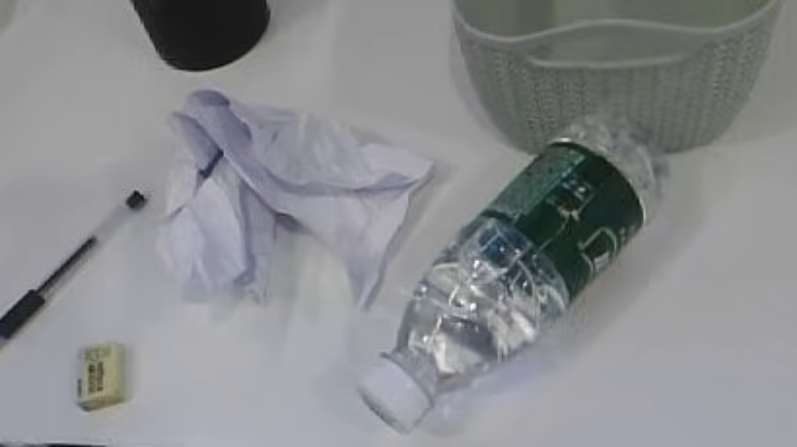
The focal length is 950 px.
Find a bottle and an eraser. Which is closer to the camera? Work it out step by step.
Bottle: pixel (523, 261), depth ≈ 41.7 cm
Eraser: pixel (100, 383), depth ≈ 48.7 cm
Compare the depths: 41.7 < 48.7
Answer: bottle
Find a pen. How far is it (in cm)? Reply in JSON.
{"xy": [18, 315], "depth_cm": 53.1}
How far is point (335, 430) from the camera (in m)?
0.46
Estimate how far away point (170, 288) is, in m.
0.52
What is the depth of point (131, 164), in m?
0.58
